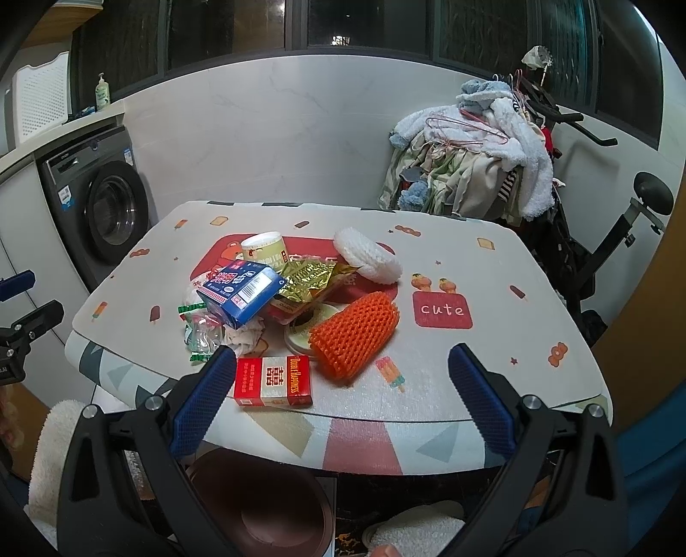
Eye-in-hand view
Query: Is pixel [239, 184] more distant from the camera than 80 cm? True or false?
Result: true
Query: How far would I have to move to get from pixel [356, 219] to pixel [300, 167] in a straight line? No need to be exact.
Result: 77 cm
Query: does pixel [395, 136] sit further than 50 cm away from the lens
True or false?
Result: true
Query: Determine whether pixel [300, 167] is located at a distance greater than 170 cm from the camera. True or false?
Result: false
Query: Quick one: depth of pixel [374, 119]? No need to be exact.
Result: 111 cm
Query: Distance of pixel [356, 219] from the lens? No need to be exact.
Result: 61 cm
